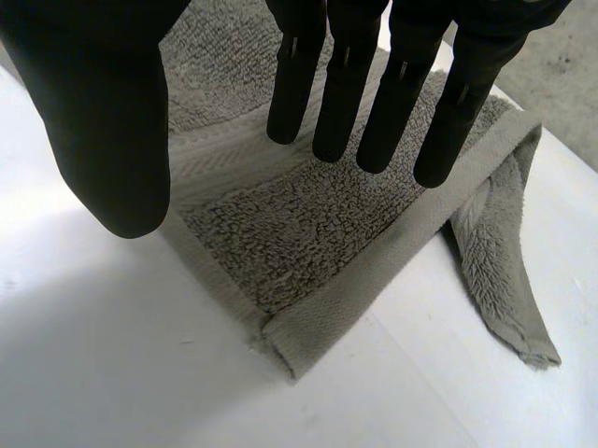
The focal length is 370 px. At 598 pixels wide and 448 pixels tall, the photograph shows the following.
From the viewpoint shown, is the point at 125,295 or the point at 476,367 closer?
the point at 125,295

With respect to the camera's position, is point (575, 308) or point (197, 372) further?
point (575, 308)

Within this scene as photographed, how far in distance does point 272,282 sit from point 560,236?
0.260 metres

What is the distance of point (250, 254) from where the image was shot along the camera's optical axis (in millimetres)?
140

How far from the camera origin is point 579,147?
52.1 centimetres

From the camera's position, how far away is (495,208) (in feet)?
0.654

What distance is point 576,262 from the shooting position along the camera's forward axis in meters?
0.267

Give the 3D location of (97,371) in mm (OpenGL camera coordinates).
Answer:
(-55, -42, -101)

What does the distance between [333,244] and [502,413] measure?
0.314 ft

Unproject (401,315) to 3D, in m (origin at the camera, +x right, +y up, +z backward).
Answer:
(0.044, -0.040, -0.154)

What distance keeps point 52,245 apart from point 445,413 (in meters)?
0.148

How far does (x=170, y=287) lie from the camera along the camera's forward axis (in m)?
0.121

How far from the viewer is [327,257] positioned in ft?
0.492

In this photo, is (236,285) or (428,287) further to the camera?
(428,287)

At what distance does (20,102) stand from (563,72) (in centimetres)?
62.9

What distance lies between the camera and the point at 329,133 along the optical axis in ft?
0.483

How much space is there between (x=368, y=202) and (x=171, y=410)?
0.115m

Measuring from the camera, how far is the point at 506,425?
144mm

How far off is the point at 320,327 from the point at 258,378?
28 millimetres

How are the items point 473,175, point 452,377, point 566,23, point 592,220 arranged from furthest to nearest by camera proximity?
point 566,23 > point 592,220 > point 473,175 > point 452,377

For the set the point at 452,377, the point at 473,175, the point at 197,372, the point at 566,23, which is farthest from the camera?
the point at 566,23

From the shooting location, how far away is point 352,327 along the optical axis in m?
0.139

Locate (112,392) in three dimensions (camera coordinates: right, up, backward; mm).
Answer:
(-50, -47, -100)
